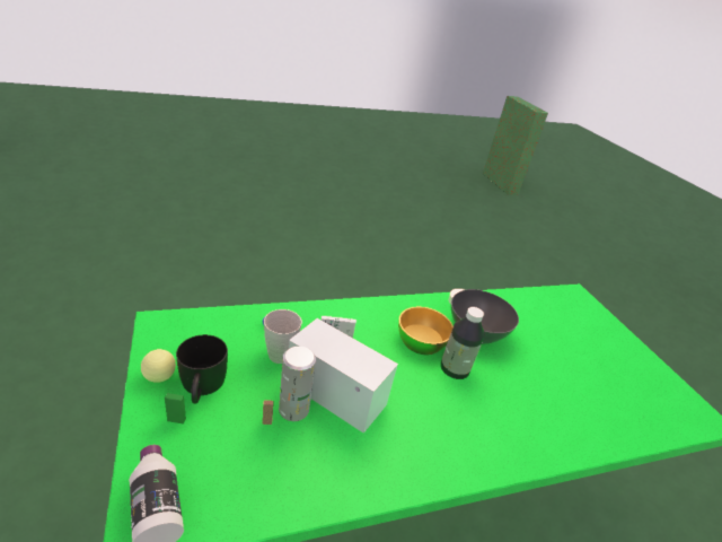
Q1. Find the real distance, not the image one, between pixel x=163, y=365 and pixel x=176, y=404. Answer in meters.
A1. About 0.092 m

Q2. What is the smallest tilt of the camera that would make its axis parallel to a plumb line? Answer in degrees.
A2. About 56 degrees

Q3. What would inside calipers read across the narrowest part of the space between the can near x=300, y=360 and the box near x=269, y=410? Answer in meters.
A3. About 0.016 m

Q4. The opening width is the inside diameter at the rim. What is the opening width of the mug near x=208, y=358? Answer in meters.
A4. About 0.082 m

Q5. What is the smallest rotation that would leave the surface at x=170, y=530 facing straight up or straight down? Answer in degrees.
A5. About 90 degrees

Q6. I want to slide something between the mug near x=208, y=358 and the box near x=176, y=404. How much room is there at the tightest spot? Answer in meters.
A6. About 0.012 m

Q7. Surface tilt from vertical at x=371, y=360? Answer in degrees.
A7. About 90 degrees

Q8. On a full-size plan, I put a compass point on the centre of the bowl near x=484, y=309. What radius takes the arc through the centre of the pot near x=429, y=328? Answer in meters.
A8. About 0.143 m

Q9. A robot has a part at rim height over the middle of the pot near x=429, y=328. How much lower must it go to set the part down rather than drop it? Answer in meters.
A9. About 0.041 m

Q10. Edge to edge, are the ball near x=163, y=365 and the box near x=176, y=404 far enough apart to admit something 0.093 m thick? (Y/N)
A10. N

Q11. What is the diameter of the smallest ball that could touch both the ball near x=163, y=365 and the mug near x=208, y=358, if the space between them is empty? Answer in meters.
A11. About 0.007 m

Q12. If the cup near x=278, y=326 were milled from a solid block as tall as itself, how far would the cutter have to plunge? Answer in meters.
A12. About 0.087 m

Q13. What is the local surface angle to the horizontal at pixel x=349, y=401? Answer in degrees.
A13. About 90 degrees

